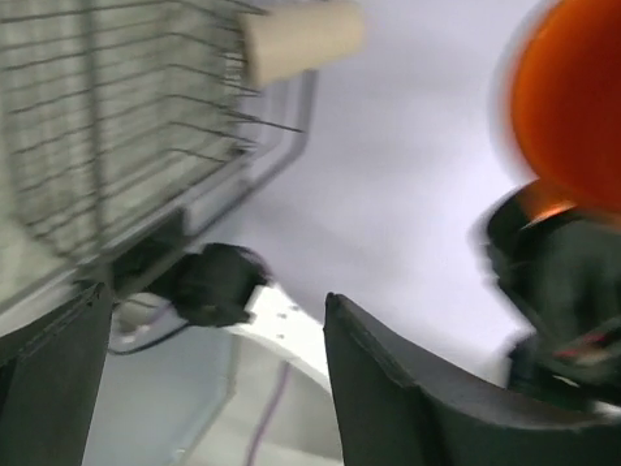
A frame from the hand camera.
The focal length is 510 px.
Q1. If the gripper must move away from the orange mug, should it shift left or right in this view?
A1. Left

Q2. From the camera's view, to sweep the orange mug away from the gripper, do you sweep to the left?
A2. No

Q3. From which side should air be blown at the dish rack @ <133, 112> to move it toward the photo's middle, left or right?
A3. Left

